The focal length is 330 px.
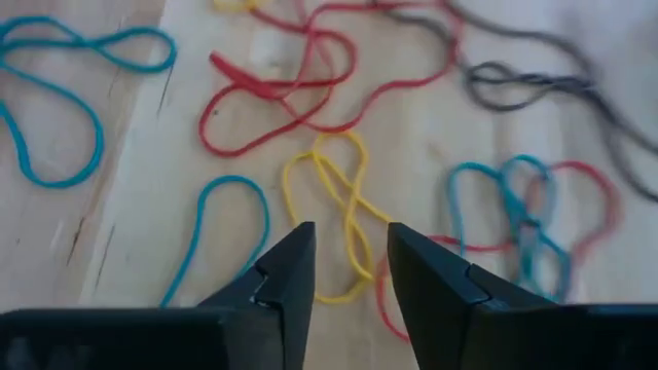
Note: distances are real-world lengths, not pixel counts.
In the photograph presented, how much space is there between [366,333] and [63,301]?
118 mm

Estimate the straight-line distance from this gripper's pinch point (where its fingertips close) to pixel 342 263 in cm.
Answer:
3.9

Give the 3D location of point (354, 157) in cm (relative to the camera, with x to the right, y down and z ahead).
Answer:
(1.3, -1.2, 16.0)

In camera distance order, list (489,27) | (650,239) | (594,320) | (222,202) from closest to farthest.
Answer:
(594,320) → (222,202) → (650,239) → (489,27)

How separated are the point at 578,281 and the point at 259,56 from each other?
190 millimetres

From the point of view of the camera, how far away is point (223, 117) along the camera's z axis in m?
0.157

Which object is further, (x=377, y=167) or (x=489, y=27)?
(x=489, y=27)

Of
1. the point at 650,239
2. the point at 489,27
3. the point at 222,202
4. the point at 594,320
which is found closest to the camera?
the point at 594,320

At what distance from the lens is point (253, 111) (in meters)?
0.160

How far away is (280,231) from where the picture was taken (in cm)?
14.5

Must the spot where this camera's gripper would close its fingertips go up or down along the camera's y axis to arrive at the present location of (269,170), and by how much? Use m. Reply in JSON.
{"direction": "up", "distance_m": 0.025}

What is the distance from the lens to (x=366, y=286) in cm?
14.3

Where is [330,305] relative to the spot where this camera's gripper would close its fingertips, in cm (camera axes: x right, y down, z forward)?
(-0.9, 3.2, 3.0)

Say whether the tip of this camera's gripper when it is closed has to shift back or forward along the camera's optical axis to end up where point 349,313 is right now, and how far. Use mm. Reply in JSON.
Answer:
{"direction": "forward", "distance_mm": 30}

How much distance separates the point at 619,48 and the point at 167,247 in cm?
28.2

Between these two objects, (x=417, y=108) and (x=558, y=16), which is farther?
(x=558, y=16)

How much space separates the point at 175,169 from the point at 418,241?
11.0 cm

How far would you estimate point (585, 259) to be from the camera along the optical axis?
0.162 m

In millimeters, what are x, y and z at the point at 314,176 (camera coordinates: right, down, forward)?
(-6, -3, 155)

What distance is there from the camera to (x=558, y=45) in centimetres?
20.2

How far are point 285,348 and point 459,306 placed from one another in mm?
33

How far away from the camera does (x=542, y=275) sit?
156 mm

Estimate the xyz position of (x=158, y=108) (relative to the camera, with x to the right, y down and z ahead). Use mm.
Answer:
(-78, -35, 154)

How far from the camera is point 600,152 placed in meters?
0.182

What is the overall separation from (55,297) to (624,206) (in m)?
0.266

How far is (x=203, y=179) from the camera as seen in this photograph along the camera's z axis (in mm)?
147
